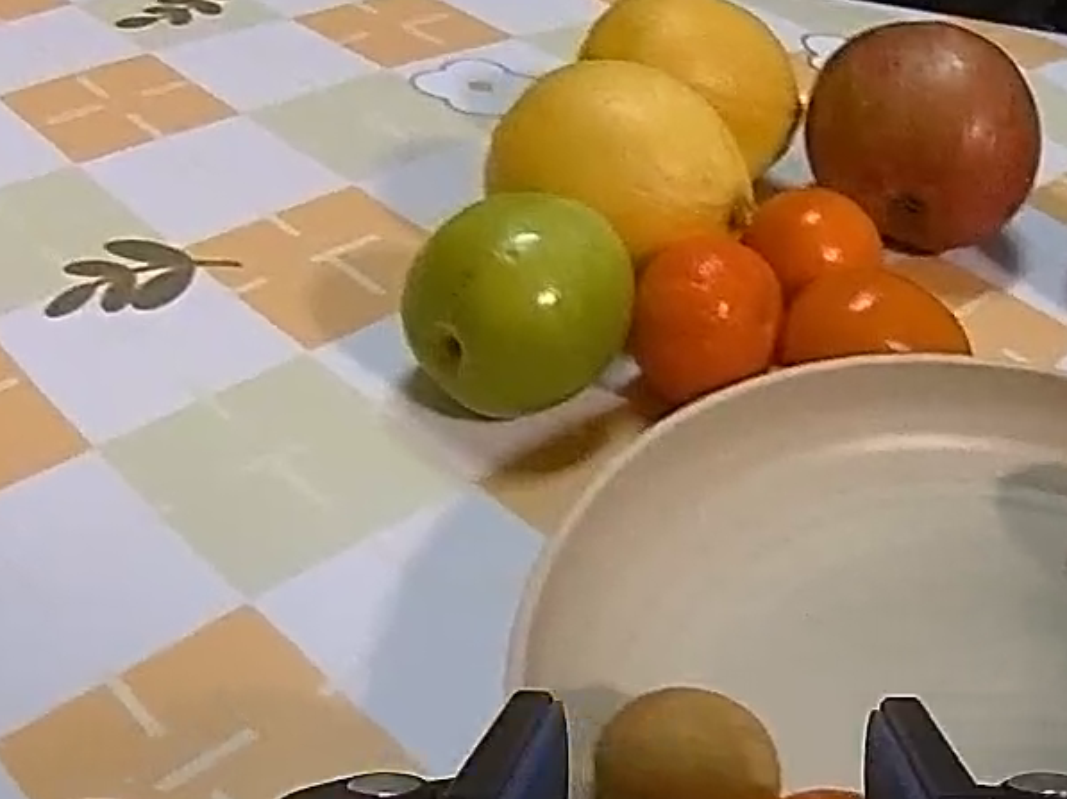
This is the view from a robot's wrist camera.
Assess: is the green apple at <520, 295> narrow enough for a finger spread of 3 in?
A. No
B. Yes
B
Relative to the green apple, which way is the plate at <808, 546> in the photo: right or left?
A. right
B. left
A
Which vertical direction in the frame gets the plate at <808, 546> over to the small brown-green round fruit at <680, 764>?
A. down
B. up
A
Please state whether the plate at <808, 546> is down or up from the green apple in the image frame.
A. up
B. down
B
